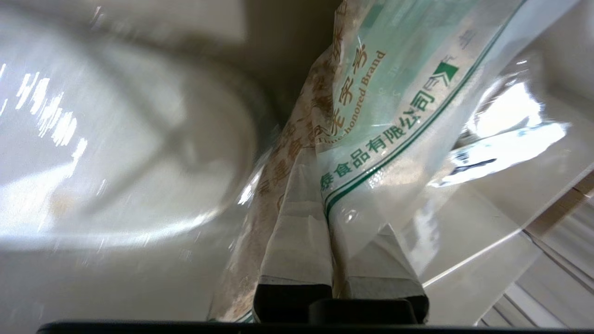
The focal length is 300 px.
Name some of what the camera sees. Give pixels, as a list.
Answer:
- bag (394,93)

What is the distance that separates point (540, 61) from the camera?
16.71 inches

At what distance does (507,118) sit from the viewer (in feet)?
1.605

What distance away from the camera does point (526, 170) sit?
24.35 inches

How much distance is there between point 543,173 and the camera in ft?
1.957

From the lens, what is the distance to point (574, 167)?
1.847 ft
